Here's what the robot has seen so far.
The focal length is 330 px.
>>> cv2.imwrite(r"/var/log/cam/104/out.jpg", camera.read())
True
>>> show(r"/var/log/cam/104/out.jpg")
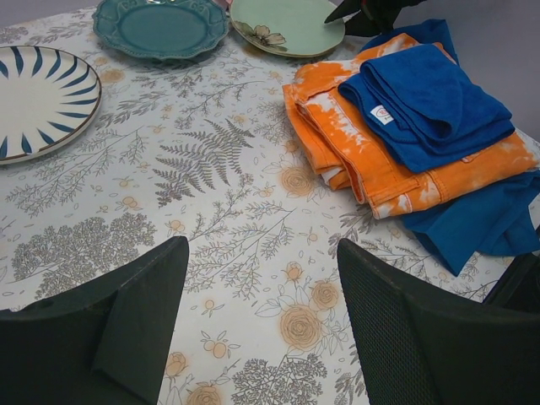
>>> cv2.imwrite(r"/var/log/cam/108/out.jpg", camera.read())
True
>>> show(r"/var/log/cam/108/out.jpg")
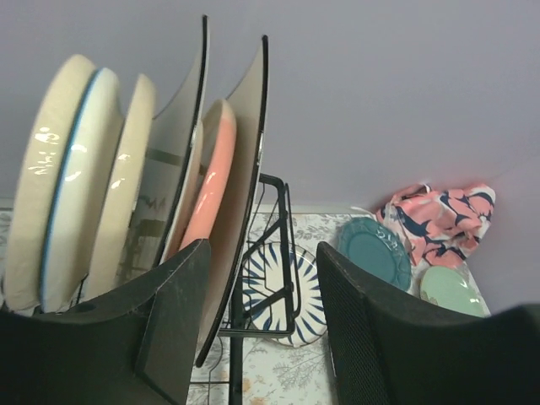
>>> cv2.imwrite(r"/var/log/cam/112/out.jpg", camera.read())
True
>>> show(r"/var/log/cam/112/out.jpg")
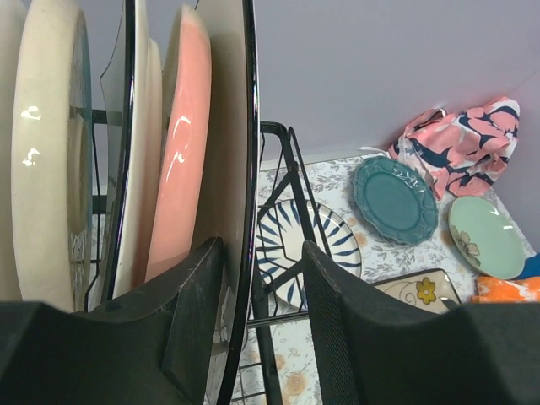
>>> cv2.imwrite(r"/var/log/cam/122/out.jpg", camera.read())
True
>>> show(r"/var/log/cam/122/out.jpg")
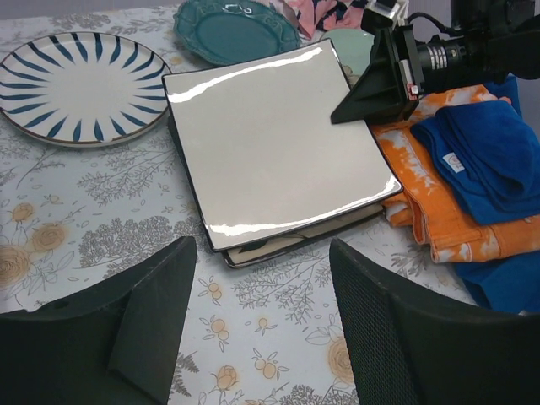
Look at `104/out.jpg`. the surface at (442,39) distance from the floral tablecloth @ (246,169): 379 mm
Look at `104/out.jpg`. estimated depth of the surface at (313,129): 414 mm
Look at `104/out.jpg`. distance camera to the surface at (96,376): 72 mm
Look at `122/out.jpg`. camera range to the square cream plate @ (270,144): 365 mm
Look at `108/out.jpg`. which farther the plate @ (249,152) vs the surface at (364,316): The plate @ (249,152)
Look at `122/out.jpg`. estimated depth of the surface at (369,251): 384 mm
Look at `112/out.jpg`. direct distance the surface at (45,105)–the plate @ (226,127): 70 mm
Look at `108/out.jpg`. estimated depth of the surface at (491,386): 37 mm
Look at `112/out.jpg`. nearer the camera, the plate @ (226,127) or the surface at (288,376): The plate @ (226,127)
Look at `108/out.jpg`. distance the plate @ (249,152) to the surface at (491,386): 183 mm
